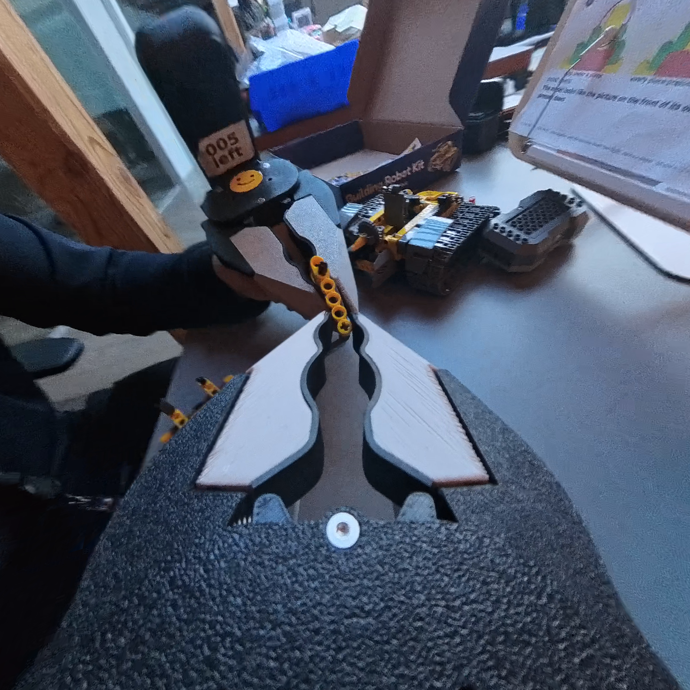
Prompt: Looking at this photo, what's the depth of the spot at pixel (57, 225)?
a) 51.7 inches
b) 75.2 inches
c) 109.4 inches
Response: c

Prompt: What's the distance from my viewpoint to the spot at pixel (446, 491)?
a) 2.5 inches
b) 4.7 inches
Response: a

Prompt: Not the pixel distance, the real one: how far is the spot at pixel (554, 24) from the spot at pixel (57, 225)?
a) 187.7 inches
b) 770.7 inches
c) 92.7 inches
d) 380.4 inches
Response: a

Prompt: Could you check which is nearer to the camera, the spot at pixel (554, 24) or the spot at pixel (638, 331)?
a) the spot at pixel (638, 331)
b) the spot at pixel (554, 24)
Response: a

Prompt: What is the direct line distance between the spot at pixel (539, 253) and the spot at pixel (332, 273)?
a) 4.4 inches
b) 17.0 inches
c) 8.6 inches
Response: c

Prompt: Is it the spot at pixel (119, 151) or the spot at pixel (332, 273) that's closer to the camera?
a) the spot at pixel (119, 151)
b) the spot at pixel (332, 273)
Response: b

